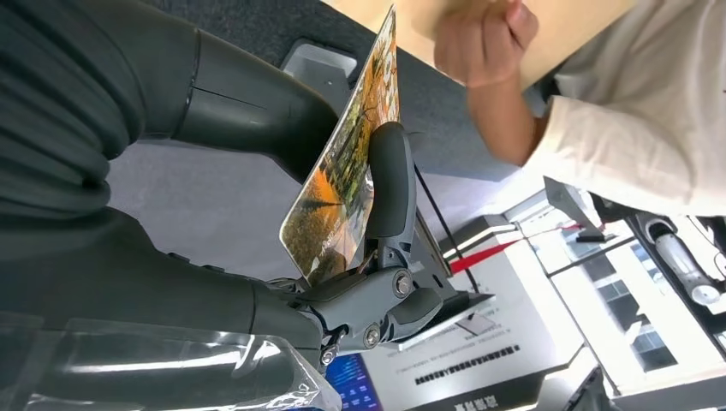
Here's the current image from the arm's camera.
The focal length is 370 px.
Which one's nearer, pixel [675, 247] or pixel [540, 326]?
=> pixel [675, 247]
Straight-line distance, pixel [675, 247] to pixel [136, 207] (m)?
=> roughly 2.39 m
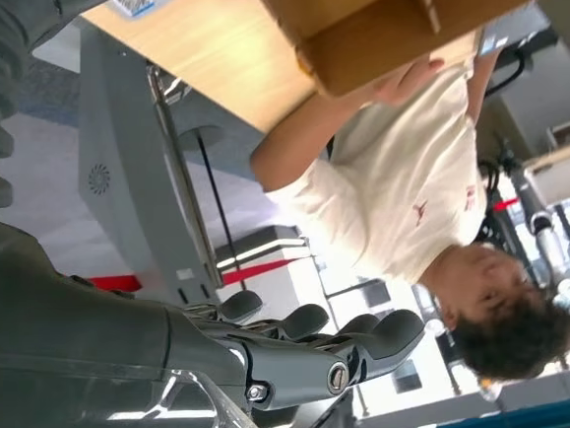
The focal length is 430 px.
Which one's nearer, the box @ [390, 29] or pixel [279, 278]?
=> the box @ [390, 29]
Straight-line distance, pixel [279, 278] to the box @ [390, 29] (m)?
=> roughly 5.14 m
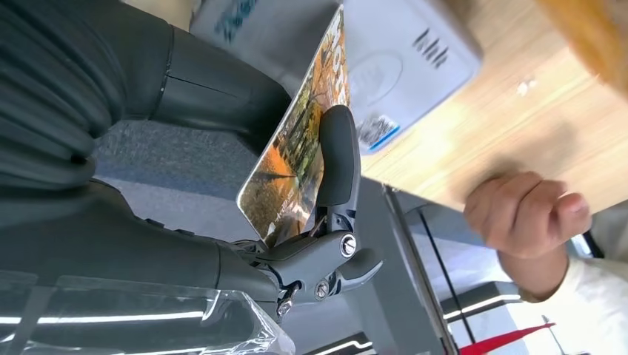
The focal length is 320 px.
Which one's nearer, pixel [494, 300] or the flat grey card reader @ [415, 52]?
=> the flat grey card reader @ [415, 52]
Straight-line distance, pixel [195, 135] to the flat grey card reader @ [415, 52] (m)?
=> roughly 1.22 m
